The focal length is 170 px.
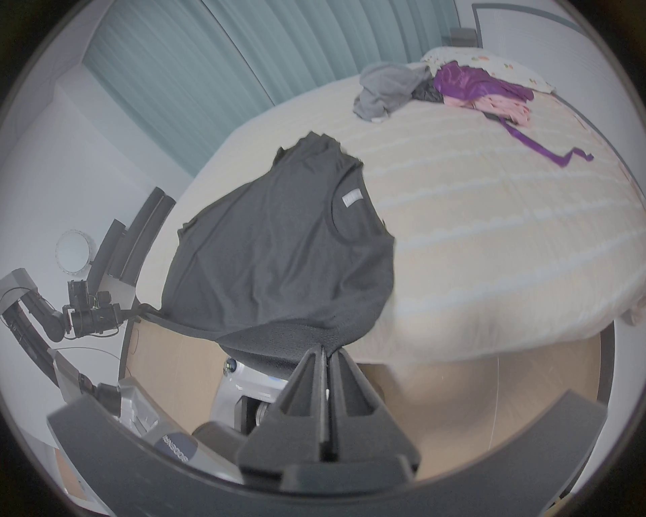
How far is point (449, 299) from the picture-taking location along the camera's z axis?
157 mm

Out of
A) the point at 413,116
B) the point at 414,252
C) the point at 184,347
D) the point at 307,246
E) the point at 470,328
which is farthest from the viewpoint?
the point at 184,347

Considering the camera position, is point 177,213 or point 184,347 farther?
point 184,347

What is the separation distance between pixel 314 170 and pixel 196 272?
352mm

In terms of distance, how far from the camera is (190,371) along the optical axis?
755mm

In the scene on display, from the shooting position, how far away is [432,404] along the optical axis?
37.8 cm

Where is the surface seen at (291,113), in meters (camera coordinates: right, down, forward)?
(-0.158, -0.720, 0.713)

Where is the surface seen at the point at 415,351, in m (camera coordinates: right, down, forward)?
(0.100, 0.101, 0.161)

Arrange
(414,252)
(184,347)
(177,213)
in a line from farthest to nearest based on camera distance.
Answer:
1. (184,347)
2. (177,213)
3. (414,252)

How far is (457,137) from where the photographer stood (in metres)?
0.25

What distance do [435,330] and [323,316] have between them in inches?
4.80

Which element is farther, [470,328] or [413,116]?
[413,116]

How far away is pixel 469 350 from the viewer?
13.9 cm

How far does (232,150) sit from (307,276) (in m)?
0.93

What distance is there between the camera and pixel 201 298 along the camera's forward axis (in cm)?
29.8

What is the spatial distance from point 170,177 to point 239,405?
270.7cm

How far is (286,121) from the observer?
65.8 cm

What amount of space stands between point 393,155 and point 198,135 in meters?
2.31

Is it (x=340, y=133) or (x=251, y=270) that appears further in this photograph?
(x=340, y=133)

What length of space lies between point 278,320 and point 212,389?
88.0 centimetres

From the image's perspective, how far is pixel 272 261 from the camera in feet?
0.90

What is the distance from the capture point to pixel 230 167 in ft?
2.07

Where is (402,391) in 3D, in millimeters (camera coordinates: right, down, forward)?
(254, 426, 441)
